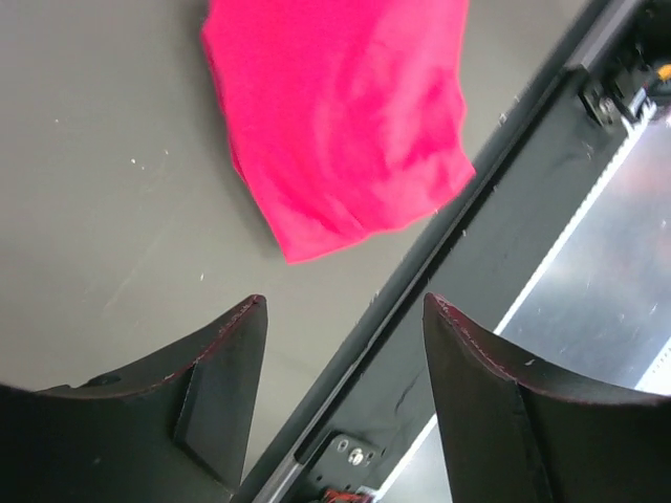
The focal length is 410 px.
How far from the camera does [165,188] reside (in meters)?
0.28

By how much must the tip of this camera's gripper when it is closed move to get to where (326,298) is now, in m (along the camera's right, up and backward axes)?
(-0.013, -0.021, -0.206)

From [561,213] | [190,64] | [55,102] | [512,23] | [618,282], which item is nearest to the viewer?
[55,102]

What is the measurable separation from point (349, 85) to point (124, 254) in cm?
18.5

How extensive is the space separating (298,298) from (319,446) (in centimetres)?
16.3

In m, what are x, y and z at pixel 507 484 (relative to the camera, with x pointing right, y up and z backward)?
(0.030, -0.042, -0.074)

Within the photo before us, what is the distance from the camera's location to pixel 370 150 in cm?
25.5

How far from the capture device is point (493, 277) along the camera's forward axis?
16.83 inches

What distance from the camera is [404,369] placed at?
41.2 centimetres

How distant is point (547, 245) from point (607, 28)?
222mm

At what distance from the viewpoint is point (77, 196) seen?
0.835 feet

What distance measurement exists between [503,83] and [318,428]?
36.7 cm

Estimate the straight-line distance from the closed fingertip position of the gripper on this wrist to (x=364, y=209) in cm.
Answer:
13.6

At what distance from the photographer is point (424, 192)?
0.28 m

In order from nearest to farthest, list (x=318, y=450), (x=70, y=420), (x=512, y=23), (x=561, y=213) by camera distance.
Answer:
(x=70, y=420), (x=512, y=23), (x=318, y=450), (x=561, y=213)

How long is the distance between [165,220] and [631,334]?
0.63m

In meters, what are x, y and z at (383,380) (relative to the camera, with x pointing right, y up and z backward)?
(0.042, -0.128, -0.406)

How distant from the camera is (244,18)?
224 millimetres

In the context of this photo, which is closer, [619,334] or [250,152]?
[250,152]

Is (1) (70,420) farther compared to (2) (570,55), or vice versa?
(2) (570,55)

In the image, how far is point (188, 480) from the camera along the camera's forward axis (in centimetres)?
7.8

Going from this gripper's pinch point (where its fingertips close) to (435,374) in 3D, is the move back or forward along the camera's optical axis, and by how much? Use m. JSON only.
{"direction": "back", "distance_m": 0.023}

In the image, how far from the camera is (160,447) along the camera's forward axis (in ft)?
0.22

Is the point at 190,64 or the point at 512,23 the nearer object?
the point at 190,64

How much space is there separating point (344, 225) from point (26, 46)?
0.693 feet

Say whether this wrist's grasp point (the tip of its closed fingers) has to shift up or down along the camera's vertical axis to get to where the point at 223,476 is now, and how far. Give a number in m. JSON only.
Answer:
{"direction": "down", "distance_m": 0.035}

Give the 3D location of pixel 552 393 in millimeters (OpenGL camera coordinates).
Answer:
(32, -22, -62)
